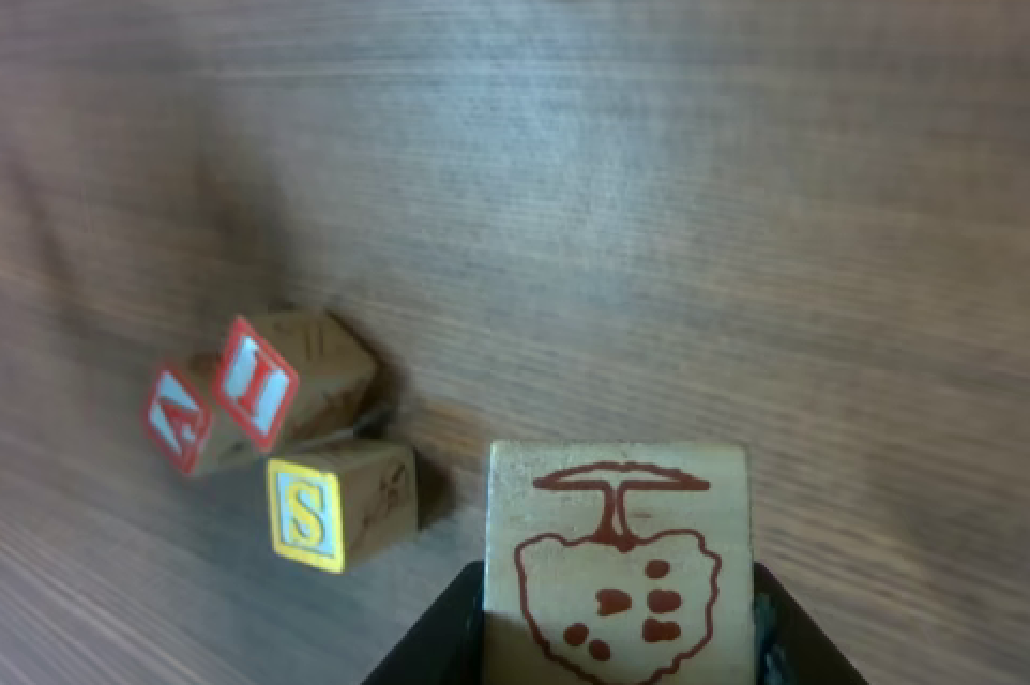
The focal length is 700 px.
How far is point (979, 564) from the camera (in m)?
0.15
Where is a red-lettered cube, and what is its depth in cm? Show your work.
Pixel: (296, 369)
Endpoints: (214, 388), (376, 370)
Span in pixels = √((376 − 214)² + (388 − 370)²) = 163 px
Actual span ≈ 4.7 cm
Distance from the camera = focal length × actual span ÷ span in pixels = 700 × 4.7 ÷ 163 = 20.2 cm
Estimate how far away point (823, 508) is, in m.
0.16
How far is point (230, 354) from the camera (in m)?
0.20
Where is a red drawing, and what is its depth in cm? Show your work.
Pixel: (682, 598)
Endpoints: (519, 577), (716, 577)
Span in pixels = 716 − 519 = 197 px
Actual span ≈ 2.3 cm
Distance from the camera = focal length × actual span ÷ span in pixels = 700 × 2.3 ÷ 197 = 8.2 cm
